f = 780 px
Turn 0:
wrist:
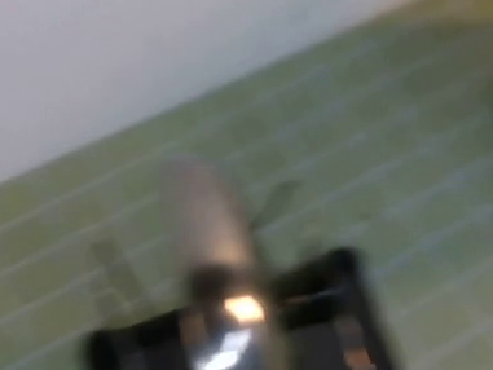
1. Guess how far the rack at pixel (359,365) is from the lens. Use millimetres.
552 mm
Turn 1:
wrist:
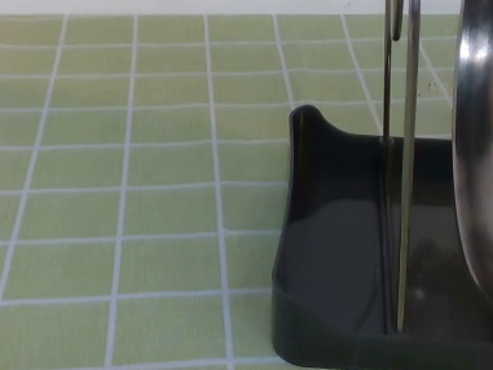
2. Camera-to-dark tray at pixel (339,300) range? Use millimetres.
348 mm
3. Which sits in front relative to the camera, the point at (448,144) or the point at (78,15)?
The point at (448,144)
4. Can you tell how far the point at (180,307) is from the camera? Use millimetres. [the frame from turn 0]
598 mm
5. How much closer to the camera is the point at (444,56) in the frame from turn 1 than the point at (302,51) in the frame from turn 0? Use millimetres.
199 mm
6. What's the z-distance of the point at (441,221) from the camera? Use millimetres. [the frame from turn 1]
392 mm
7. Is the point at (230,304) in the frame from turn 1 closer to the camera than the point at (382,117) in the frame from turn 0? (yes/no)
Yes
